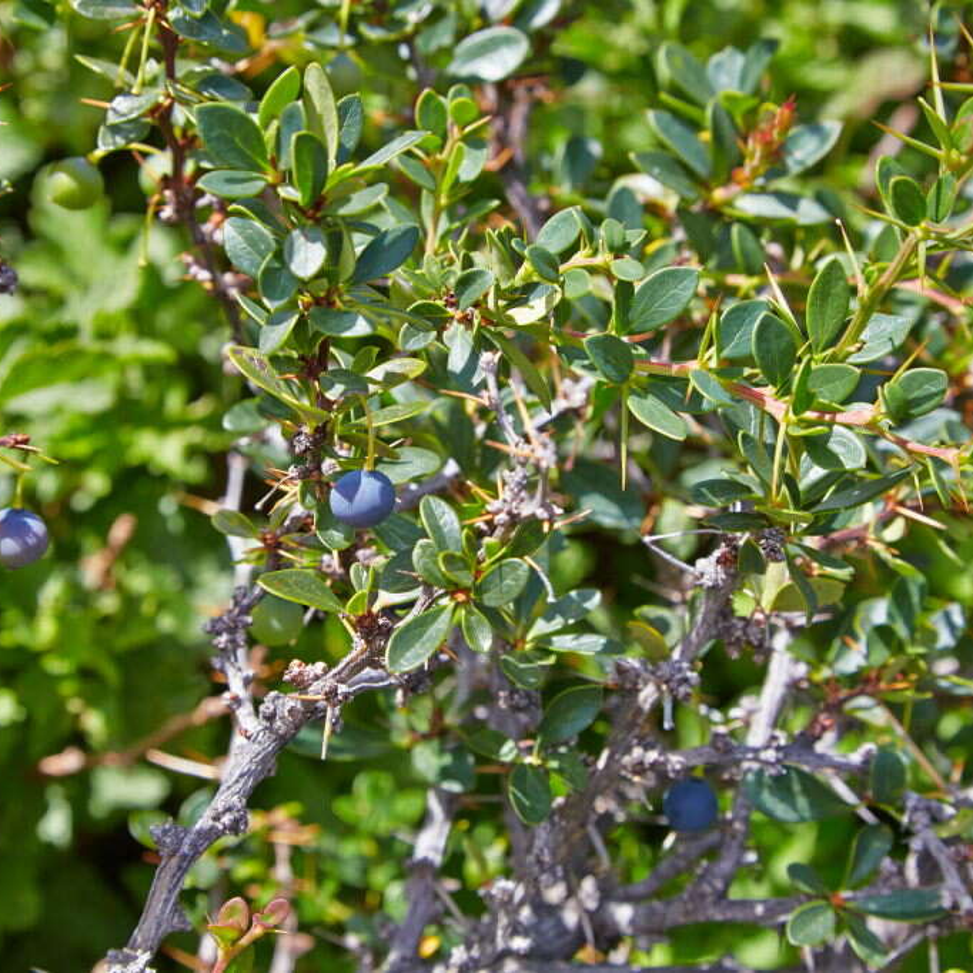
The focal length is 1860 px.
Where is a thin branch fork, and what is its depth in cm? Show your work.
Pixel: (241, 789)
Edge pixels: (106, 965), (364, 652)
Size in pixels = √((364 - 106)² + (965 - 652)²) = 406 px
Real size ≈ 5.4 cm
Depth = focal length · real size / size in pixels = 1860 · 5.4 / 406 = 24.7 cm
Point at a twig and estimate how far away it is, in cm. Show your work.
Pixel: (423, 879)
Edge pixels: (400, 969), (444, 791)
Size in pixels = √((444 - 400)² + (969 - 791)²) = 183 px
Real size ≈ 2.9 cm
Depth = focal length · real size / size in pixels = 1860 · 2.9 / 183 = 29.5 cm
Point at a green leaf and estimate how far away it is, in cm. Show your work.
Pixel: (862, 491)
Edge pixels: (811, 511), (912, 472)
Size in pixels = √((912 - 811)² + (511 - 472)²) = 108 px
Real size ≈ 1.4 cm
Depth = focal length · real size / size in pixels = 1860 · 1.4 / 108 = 24.1 cm
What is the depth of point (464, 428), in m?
0.284
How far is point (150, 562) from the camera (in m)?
0.371
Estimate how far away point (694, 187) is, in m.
0.302
